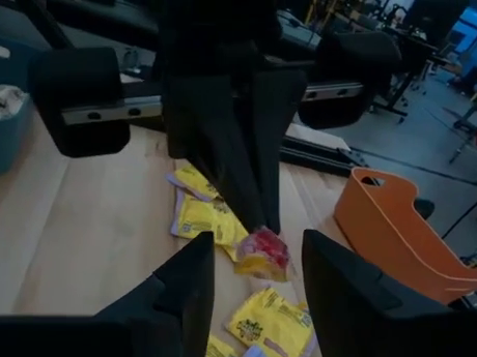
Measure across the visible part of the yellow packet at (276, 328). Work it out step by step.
Real span ≈ 6.9 cm
Opposite edges: (244, 303), (303, 350)
Span in the image = √((303 − 244)² + (350 − 303)²) = 75 px
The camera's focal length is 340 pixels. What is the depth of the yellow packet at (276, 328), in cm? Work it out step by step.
Depth = focal length × real span ÷ span in the image = 340 × 6.9 ÷ 75 = 31.3 cm
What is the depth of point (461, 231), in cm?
260.2
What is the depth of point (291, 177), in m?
0.586
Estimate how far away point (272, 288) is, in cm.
36.6
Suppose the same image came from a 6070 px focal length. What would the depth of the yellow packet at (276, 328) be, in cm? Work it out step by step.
Depth = focal length × real span ÷ span in the image = 6070 × 6.9 ÷ 75 = 558.4 cm
